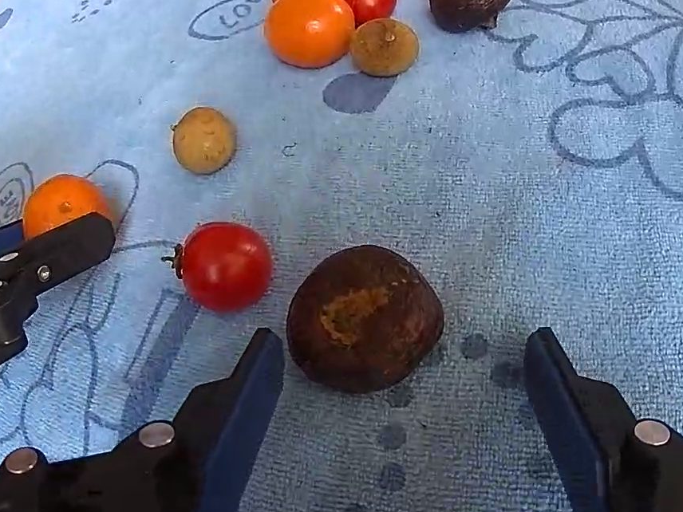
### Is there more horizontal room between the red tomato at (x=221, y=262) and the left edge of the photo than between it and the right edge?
No

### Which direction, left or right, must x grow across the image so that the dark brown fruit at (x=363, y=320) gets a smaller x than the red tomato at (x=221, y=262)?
Left

